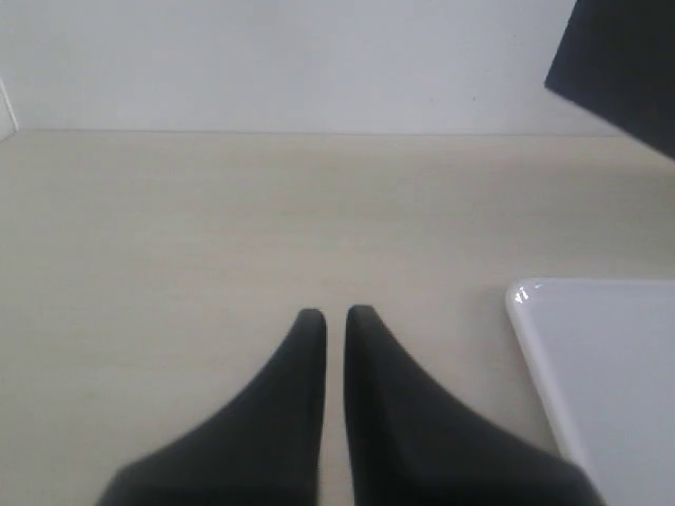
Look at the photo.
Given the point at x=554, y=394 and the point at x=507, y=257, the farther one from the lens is the point at x=507, y=257.
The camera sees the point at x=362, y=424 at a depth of 9 cm.
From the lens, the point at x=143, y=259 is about 46 cm away.
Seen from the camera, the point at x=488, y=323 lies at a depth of 39 cm.
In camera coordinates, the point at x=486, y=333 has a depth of 38 cm.
